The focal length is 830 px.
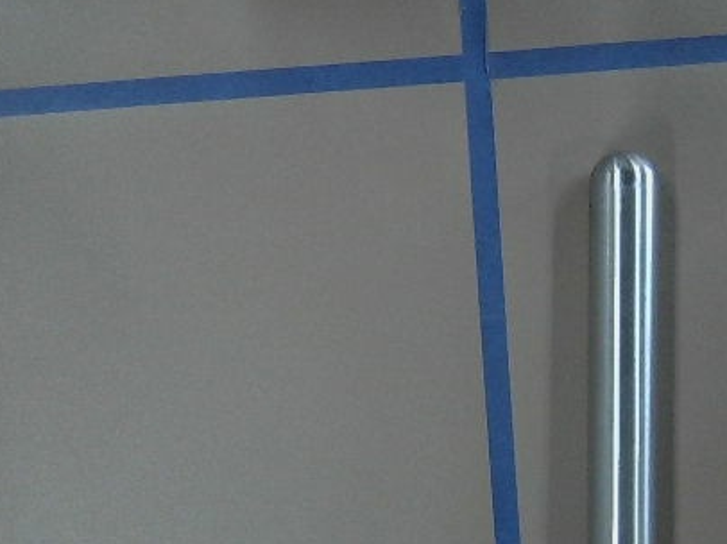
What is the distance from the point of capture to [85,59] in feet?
1.048

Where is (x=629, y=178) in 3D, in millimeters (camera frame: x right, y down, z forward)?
(94, -33, 293)

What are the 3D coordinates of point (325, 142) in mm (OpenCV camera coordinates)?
(-14, -48, 315)

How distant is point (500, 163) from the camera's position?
0.311 meters

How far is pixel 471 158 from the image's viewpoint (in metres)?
0.312

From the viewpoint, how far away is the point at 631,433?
297 millimetres

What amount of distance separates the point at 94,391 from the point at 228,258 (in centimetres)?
7.4

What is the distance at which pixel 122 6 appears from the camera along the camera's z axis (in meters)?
0.317

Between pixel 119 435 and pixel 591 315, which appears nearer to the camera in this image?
pixel 591 315

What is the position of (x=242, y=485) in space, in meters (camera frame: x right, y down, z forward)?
(-0.047, 0.084, 0.326)

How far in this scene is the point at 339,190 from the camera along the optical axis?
0.316 metres

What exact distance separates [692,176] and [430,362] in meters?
0.121

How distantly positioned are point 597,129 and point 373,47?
0.290ft

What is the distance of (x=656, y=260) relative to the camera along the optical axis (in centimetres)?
29.7

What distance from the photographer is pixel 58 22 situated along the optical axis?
0.319 metres

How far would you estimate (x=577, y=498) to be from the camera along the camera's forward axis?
12.49 inches

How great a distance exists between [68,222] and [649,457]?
0.234m

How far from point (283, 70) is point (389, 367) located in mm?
118

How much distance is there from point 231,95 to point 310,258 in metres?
0.067

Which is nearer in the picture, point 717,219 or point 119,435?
point 717,219
